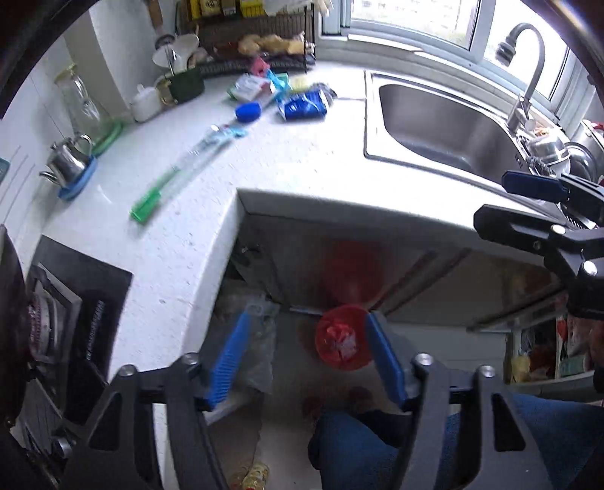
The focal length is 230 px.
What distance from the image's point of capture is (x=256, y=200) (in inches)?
11.46

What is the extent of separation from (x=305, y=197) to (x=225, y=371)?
0.23 metres

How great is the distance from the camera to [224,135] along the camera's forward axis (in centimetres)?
33.4

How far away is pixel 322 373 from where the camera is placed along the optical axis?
88.0cm

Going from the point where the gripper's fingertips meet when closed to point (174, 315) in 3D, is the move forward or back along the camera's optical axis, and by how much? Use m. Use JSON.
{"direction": "forward", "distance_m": 0.075}

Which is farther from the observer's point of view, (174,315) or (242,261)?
(242,261)

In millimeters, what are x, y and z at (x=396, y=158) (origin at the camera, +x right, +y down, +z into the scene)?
(131, -135, 293)

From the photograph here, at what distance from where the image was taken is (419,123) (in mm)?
543

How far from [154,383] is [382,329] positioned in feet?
0.33

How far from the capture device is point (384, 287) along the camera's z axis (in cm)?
56.4

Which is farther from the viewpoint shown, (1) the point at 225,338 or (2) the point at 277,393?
(2) the point at 277,393

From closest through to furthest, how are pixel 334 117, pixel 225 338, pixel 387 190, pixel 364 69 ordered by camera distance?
pixel 225 338, pixel 387 190, pixel 334 117, pixel 364 69

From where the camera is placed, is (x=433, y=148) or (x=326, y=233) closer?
(x=326, y=233)

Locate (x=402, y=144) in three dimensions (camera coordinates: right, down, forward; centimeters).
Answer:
(29.0, -32.4, 59.0)

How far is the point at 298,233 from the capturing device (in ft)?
1.20

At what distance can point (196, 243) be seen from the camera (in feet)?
0.81

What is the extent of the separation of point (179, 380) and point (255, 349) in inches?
30.77

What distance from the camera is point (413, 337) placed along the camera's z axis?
3.071ft

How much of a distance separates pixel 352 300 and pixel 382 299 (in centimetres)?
9.9

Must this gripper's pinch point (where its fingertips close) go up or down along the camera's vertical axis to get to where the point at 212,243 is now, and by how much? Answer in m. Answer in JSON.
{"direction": "up", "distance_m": 0.046}

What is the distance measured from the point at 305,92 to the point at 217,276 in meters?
0.36

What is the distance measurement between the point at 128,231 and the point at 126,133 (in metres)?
0.36

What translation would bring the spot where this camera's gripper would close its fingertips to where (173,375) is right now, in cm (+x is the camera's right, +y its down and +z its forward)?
(-4.7, 0.9, -6.5)

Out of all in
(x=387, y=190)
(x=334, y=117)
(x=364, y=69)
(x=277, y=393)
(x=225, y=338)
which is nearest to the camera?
(x=225, y=338)

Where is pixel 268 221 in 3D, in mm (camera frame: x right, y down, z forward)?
(-53, -47, 336)

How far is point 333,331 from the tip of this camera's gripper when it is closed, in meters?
0.75

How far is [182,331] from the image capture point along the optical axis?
7.80 inches
